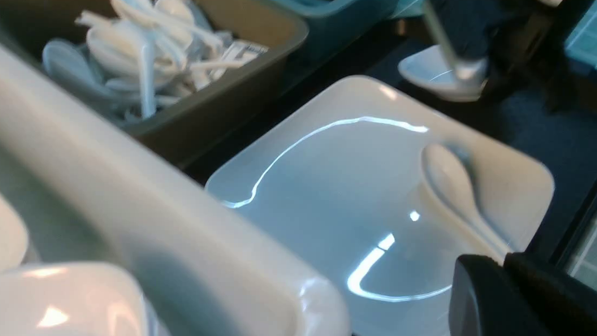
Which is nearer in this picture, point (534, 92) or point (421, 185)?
point (421, 185)

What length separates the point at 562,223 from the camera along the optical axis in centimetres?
42.0

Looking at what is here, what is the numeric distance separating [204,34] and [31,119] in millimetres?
215

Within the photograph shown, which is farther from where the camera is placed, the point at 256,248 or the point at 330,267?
the point at 330,267

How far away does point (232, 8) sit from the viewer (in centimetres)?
53.1

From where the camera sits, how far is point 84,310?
26.3cm

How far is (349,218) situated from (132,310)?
21.3 cm

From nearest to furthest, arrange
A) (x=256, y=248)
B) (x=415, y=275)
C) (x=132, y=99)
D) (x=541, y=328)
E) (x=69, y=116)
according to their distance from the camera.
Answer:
1. (x=541, y=328)
2. (x=256, y=248)
3. (x=69, y=116)
4. (x=415, y=275)
5. (x=132, y=99)

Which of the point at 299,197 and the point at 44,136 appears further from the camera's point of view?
the point at 299,197

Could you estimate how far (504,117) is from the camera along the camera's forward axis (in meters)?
0.509

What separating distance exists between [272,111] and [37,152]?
224 millimetres

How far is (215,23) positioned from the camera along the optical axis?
0.559 metres

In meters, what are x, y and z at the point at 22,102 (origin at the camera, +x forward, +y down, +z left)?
(0.333, -0.044, 0.186)

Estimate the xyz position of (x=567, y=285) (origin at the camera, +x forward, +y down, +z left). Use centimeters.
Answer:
(9.9, 2.4, -5.5)

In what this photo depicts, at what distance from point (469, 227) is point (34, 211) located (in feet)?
1.232

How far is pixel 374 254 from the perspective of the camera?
1.302 feet

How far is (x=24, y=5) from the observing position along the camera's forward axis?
52.8cm

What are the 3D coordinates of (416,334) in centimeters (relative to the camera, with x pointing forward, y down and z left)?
(35.0, 11.9, -8.5)

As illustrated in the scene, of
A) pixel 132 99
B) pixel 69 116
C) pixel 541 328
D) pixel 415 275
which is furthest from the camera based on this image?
pixel 132 99

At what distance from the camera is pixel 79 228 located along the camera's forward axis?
0.419 m

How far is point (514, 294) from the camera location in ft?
0.318

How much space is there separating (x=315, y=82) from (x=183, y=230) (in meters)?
0.319

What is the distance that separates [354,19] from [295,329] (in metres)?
0.407
